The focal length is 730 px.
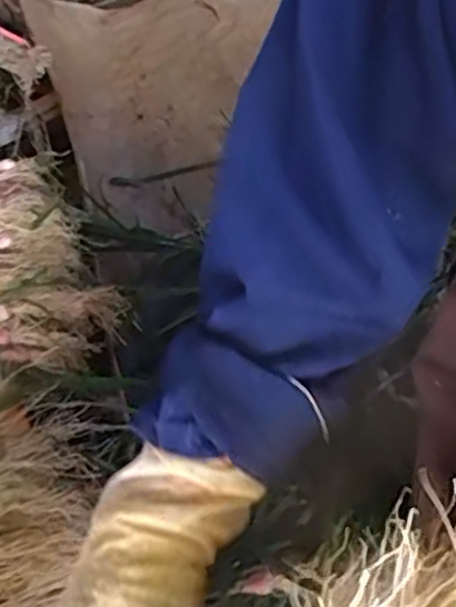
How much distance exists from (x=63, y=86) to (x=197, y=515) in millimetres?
797

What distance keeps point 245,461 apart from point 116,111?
0.784 meters

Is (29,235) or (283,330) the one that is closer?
(283,330)

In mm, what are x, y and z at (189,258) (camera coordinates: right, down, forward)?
(-47, -60, 935)

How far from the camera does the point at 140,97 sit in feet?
3.560

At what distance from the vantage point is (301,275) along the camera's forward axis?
1.185ft

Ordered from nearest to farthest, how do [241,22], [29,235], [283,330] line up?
[283,330]
[29,235]
[241,22]

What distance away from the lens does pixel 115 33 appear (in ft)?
3.829

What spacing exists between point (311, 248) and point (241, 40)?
2.754ft

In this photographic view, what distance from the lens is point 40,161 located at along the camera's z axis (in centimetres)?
69.1

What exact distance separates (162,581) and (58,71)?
2.775 feet

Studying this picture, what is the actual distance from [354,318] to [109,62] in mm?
871

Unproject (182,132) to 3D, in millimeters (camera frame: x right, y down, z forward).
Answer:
(-65, -246, 1038)

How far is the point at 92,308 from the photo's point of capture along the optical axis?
0.668 meters

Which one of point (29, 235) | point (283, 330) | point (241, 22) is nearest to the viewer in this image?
point (283, 330)

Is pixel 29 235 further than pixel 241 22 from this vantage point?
No

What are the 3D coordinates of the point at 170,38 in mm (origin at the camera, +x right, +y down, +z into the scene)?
(-94, -432, 1156)

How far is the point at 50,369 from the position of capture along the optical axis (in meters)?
0.644

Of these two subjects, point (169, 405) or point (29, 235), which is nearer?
point (169, 405)

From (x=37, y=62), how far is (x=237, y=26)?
386 millimetres

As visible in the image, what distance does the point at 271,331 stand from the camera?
37.6 centimetres

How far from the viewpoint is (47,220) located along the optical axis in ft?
2.151

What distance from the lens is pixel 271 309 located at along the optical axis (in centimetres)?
36.9
